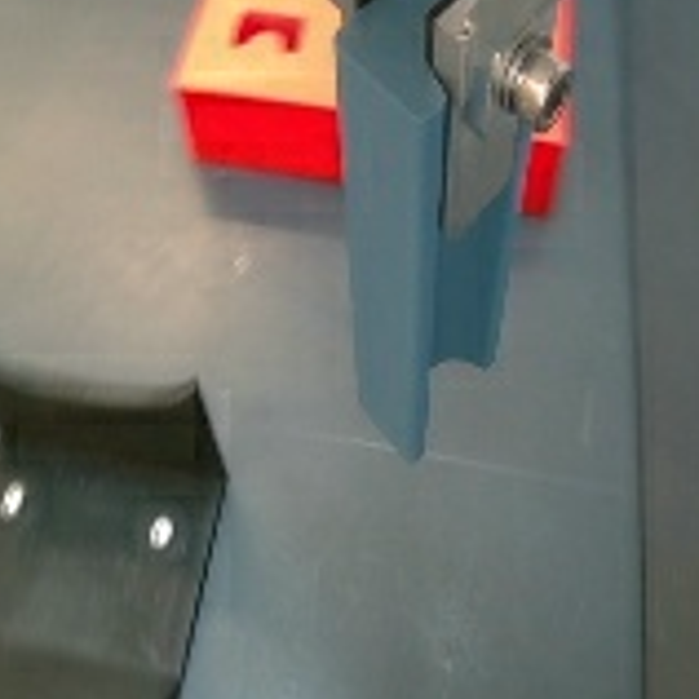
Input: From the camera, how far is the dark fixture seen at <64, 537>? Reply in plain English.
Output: Somewhere near 13.6 inches.
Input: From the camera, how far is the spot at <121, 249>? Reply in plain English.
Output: Somewhere near 16.6 inches.
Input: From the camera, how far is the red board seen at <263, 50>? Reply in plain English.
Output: Somewhere near 16.3 inches.
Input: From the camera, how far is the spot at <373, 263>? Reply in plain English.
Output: Somewhere near 6.2 inches.
